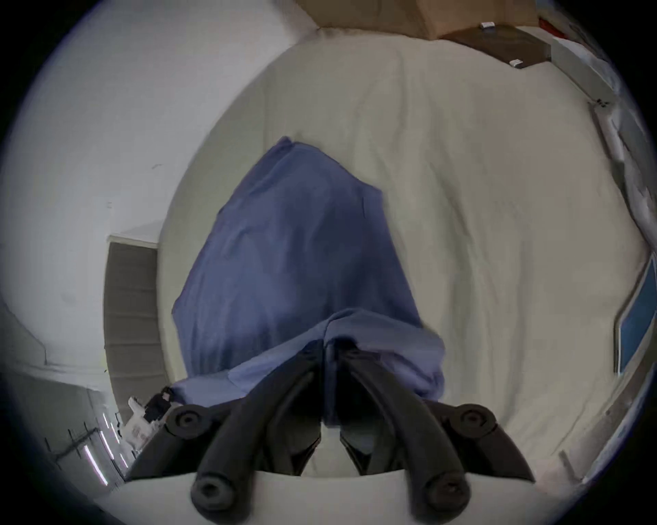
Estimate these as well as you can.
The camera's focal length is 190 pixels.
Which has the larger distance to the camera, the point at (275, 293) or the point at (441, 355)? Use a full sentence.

Depth comparison of the point at (275, 293) and the point at (441, 355): the farther is the point at (275, 293).

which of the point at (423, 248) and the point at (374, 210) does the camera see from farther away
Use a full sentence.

Checking the point at (423, 248) against the point at (374, 210), the farther from the camera turns out to be the point at (374, 210).

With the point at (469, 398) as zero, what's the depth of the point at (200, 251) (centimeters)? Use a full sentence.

The depth offset of the point at (200, 251) relative to the point at (469, 398) is 28.9 cm.

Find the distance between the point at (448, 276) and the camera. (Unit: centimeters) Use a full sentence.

From the viewpoint of this photo, the point at (448, 276) is 14.1 cm away.

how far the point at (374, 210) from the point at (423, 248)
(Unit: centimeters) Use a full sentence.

In the real scene, the point at (374, 210) and the point at (423, 248) are separated by 6.0 cm, point to point.

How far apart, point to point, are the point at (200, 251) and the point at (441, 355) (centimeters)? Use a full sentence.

Between the point at (200, 251) and the point at (441, 355), the distance is 49.4 cm.

